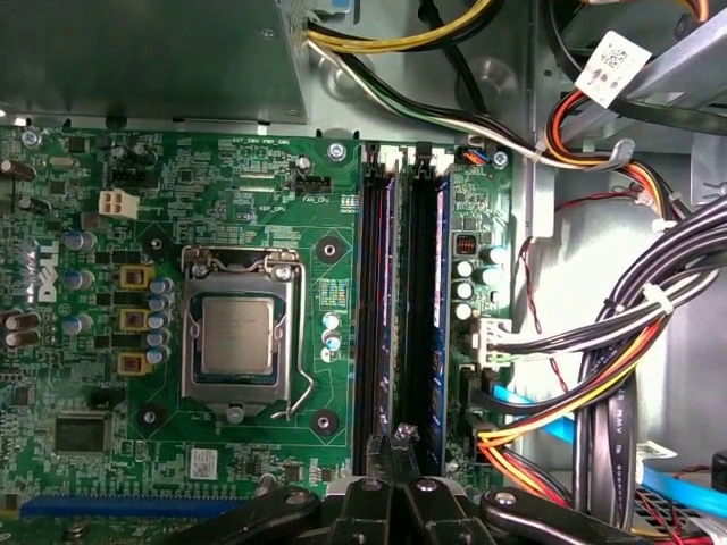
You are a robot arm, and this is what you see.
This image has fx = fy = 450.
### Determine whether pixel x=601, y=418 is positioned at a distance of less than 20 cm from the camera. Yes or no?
yes

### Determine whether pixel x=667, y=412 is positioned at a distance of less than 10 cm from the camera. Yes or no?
no

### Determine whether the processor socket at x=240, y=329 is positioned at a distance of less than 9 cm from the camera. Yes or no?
no

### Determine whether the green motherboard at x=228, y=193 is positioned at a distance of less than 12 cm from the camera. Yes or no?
no

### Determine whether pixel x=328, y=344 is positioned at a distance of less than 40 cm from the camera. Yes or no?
yes

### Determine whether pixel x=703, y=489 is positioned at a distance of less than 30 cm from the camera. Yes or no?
yes

